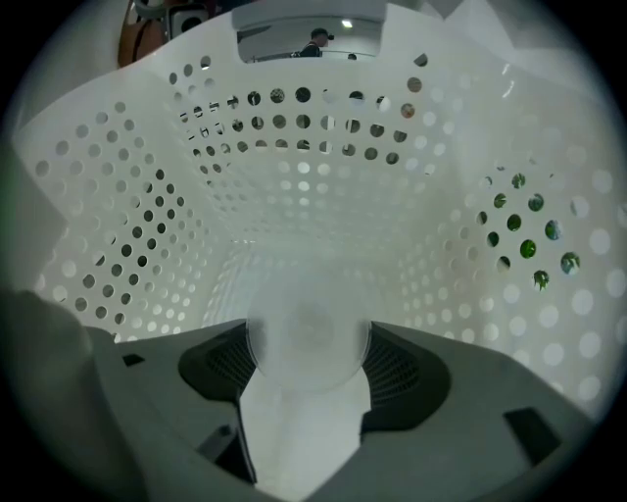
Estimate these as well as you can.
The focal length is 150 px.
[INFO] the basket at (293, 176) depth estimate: 4.0 in.
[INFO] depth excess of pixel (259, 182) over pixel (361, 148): 1.2 in.
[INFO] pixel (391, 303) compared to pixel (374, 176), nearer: Pixel (374, 176).
